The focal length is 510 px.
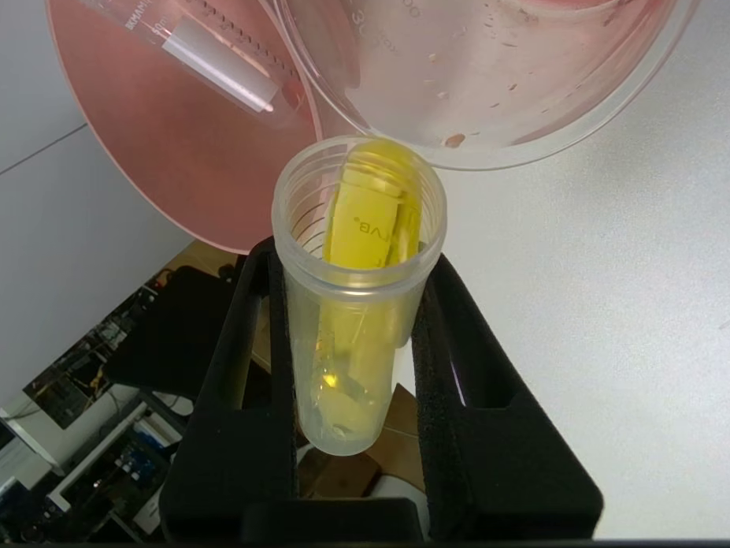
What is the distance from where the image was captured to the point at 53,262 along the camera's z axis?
47.0 centimetres

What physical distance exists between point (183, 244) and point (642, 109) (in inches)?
28.47

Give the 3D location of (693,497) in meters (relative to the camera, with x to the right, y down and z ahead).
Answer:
(0.187, 0.128, 0.315)

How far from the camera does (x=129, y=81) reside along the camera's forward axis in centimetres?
24.8

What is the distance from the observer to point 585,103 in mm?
101

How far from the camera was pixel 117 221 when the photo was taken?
1.751ft

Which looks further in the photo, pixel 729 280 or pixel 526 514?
pixel 729 280

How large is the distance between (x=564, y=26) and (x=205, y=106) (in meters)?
0.179

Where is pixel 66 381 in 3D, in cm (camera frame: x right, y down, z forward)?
(-148.5, 53.6, 237.0)

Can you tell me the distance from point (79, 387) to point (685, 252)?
2.720 meters

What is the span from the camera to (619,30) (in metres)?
0.174

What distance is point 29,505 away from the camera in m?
2.182

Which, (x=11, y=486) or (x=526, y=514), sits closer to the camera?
(x=526, y=514)

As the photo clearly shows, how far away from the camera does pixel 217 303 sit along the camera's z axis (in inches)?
52.51

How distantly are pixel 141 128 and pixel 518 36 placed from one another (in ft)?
0.613

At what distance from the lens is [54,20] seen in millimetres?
207

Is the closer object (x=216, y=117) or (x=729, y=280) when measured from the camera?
(x=729, y=280)
